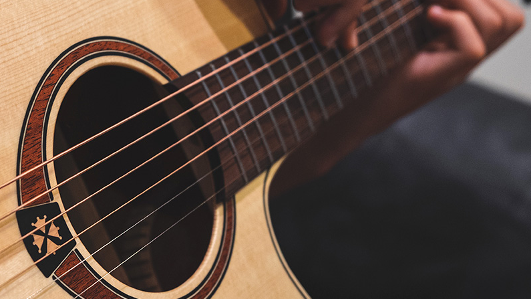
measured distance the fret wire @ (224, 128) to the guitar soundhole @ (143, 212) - 2.0 inches
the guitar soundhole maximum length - 3.6 inches
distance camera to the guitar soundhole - 8.8 inches
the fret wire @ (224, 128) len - 2.1 inches
